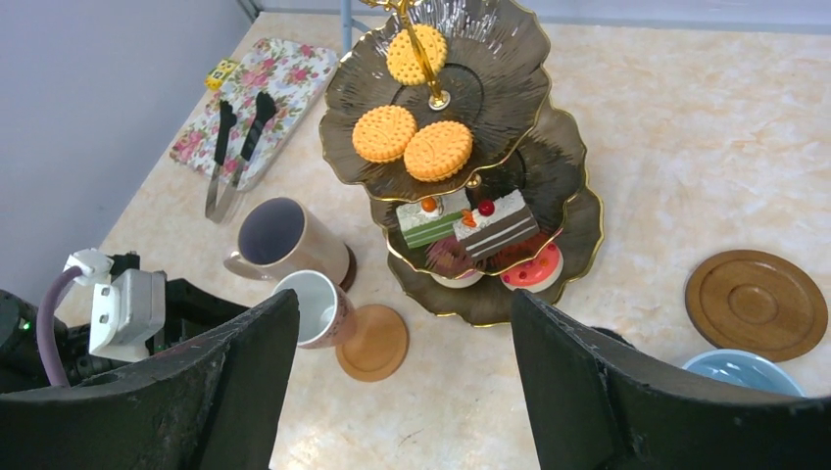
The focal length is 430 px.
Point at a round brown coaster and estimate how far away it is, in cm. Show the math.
Location: (373, 352)
Opposite edges: (356, 379), (392, 310)
Span in the image = sqrt((392 - 356)^2 + (379 - 310)^2) = 78 px
Real span ≈ 8.8 cm
Distance = focal length * real span / span in the image = 430 * 8.8 / 78 = 48.5 cm
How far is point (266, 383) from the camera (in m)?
0.112
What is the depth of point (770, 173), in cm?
45.3
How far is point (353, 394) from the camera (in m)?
0.480
